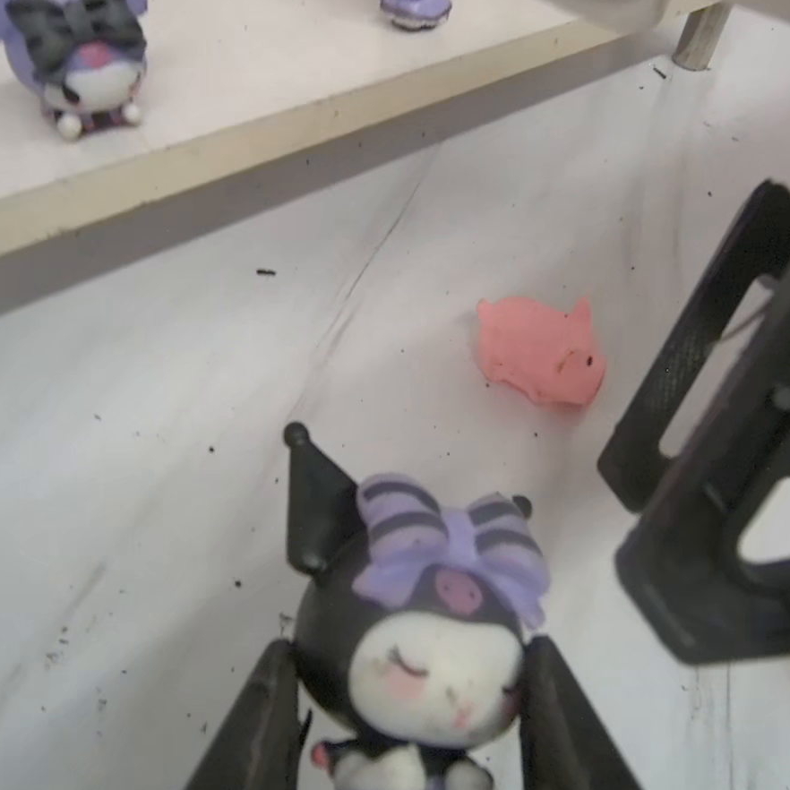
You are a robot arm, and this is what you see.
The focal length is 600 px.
[request] Which side of the pig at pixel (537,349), right or left from the camera's view, can a gripper come in from sideways with no risk of bumping the purple figurine at pixel (72,36)?
[reply] right
[request] If x-coordinates increased from the right edge toward the left edge, would the purple figurine at pixel (72,36) have a higher x-coordinate than the pig?
[reply] yes
